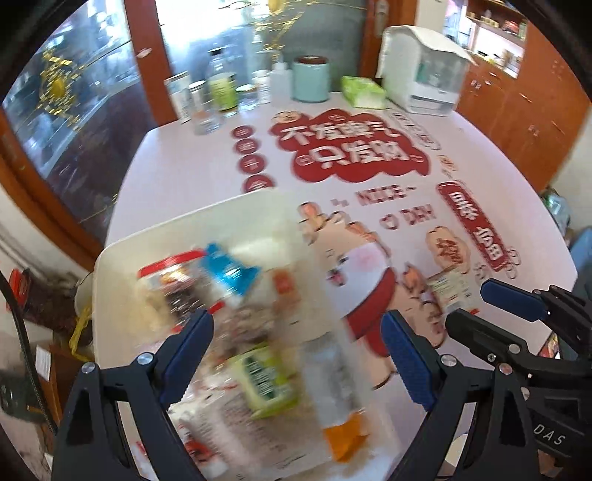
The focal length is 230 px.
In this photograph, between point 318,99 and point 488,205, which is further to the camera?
point 318,99

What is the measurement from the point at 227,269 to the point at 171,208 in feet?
0.647

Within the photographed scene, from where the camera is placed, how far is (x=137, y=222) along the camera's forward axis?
13.20 inches

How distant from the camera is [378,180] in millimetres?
373

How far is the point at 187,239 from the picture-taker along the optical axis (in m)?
0.253

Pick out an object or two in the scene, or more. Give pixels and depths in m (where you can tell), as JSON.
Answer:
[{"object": "blue wrapper", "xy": [231, 272], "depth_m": 0.239}, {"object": "red-topped clear bag", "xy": [174, 274]}, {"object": "yellow-green packet", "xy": [265, 381], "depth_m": 0.175}, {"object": "orange-ended packet", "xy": [344, 440], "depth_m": 0.144}]

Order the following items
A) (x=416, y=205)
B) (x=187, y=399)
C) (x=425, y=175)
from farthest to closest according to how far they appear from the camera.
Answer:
(x=425, y=175) → (x=416, y=205) → (x=187, y=399)

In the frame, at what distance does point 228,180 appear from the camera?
37.5 cm

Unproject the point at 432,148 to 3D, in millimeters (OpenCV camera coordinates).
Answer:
(339, -251, 444)

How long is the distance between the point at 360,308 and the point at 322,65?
58.8 cm

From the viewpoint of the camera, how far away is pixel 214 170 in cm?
39.3

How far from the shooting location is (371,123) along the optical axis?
0.490m

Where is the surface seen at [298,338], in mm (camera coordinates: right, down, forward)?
(4, 97, 238)

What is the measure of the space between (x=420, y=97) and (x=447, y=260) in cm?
53.4

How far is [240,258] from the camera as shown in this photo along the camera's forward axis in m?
0.292

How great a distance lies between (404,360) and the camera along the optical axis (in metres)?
0.080

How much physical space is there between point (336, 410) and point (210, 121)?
1.954 feet

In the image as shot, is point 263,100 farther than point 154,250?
Yes
